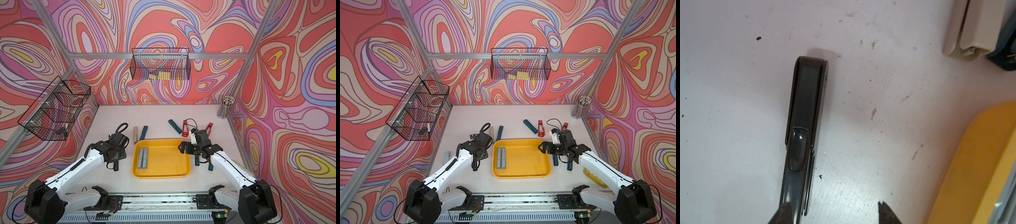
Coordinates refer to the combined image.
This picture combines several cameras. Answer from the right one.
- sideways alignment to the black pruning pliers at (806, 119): 2.1 centimetres to the left
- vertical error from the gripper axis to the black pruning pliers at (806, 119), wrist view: 1.2 centimetres up
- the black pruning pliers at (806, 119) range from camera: 15.4 centimetres
